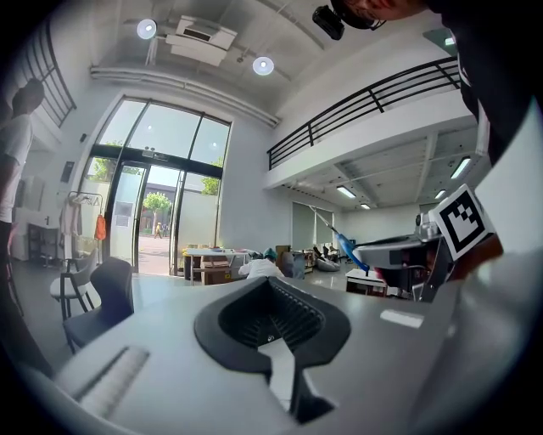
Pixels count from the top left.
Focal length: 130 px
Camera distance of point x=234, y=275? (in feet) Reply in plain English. Around 8.1 feet.
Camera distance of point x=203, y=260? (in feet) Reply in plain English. Depth: 7.5 feet.
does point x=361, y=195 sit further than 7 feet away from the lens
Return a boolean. True
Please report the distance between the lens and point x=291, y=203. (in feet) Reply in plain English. Somewhere near 14.5 feet.
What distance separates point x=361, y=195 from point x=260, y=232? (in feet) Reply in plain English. That's roughly 14.3 feet.
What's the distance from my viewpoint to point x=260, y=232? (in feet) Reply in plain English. Looks like 11.8 feet.
